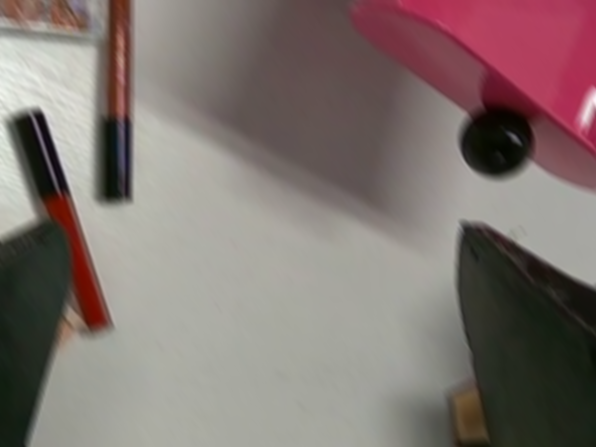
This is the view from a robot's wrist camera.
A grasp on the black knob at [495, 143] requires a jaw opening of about 3.1 cm.
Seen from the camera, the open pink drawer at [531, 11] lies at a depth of 32.8 cm.
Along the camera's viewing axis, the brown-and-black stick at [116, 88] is 32.5 cm out.
